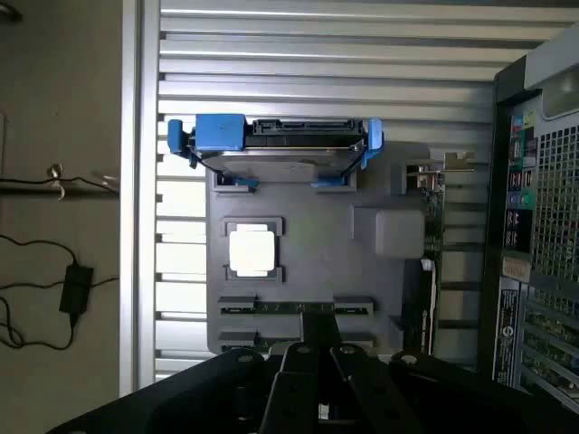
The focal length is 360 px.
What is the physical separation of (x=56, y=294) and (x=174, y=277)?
1118 millimetres

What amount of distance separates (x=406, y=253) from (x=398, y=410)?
142 millimetres

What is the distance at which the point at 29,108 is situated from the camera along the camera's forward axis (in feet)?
4.001

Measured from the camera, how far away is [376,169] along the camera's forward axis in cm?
34.4

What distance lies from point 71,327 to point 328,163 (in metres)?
1.330

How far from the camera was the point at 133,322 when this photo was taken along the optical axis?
36.1cm

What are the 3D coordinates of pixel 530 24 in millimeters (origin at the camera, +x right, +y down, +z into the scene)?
(233, -189, 340)

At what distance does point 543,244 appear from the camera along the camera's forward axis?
0.279 metres

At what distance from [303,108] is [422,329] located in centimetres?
22.8

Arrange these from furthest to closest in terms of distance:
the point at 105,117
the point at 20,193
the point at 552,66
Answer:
the point at 105,117 → the point at 20,193 → the point at 552,66

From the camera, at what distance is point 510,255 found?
319 millimetres

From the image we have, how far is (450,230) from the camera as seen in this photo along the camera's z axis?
35.2 centimetres

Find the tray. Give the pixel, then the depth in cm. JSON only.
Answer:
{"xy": [308, 244], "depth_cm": 34.5}

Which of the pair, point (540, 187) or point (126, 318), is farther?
point (126, 318)

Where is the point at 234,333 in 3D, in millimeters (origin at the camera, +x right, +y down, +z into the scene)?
(-53, 110, 348)

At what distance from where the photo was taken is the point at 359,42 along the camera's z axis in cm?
34.7

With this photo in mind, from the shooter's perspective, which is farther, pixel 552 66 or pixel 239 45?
pixel 239 45

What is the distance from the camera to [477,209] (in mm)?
350
